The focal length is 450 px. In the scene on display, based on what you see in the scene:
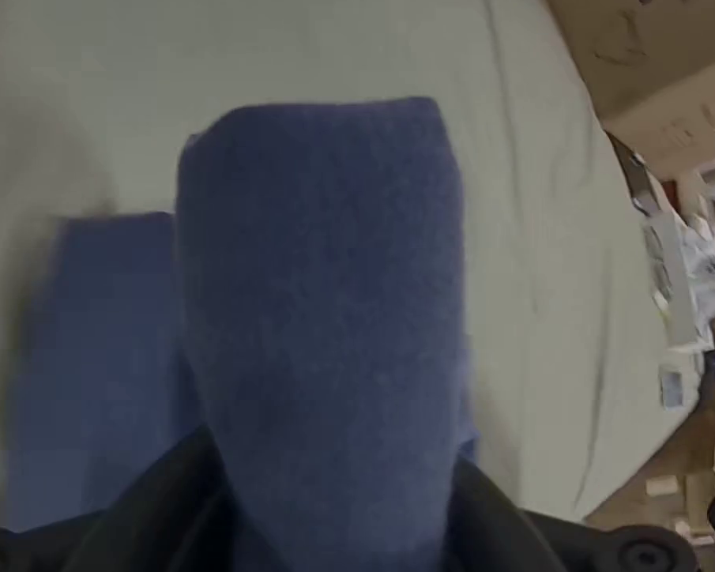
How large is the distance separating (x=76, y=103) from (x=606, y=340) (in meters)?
0.656

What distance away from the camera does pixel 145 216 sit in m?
0.193

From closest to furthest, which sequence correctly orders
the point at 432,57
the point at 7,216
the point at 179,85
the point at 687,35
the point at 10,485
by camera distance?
the point at 10,485
the point at 7,216
the point at 179,85
the point at 432,57
the point at 687,35

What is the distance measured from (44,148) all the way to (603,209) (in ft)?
2.572

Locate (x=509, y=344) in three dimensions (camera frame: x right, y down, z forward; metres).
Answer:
(0.137, 0.055, 0.395)

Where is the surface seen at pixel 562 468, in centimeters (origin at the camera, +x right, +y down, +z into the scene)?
(21.9, 20.2, 43.4)

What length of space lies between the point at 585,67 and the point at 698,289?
520 millimetres

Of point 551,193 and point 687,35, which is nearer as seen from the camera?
point 551,193

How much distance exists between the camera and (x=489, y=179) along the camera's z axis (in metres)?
0.430

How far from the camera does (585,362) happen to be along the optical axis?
515 millimetres

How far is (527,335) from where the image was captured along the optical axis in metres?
0.420

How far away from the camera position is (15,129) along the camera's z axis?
15.9cm

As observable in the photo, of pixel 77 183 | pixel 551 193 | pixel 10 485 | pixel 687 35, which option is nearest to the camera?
pixel 10 485

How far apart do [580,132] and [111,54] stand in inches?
30.77

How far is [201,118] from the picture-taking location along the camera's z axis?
0.229m

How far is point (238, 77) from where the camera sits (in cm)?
25.2

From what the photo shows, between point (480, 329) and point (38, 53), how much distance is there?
0.364 meters

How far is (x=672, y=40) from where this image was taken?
0.631 meters

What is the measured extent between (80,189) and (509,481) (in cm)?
38.2

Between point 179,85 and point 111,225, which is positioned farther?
point 179,85

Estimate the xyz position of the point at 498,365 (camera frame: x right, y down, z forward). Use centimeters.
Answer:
(12.0, 7.0, 37.6)

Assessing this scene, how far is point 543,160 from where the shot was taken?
0.557 m

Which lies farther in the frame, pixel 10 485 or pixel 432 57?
pixel 432 57
